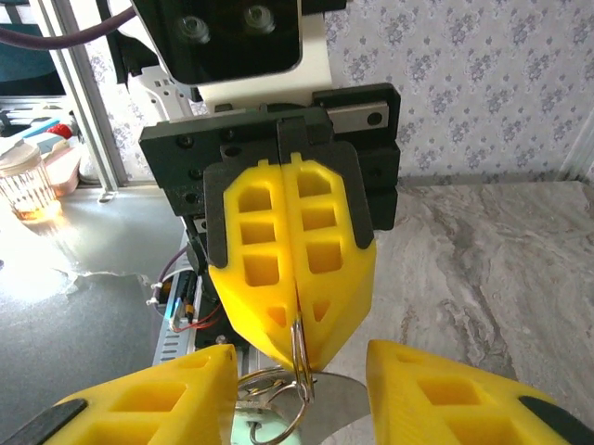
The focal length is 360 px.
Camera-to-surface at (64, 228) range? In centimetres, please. About 64.1 centimeters
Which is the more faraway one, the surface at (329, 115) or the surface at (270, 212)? The surface at (329, 115)
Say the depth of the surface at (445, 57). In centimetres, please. About 65.8 centimeters
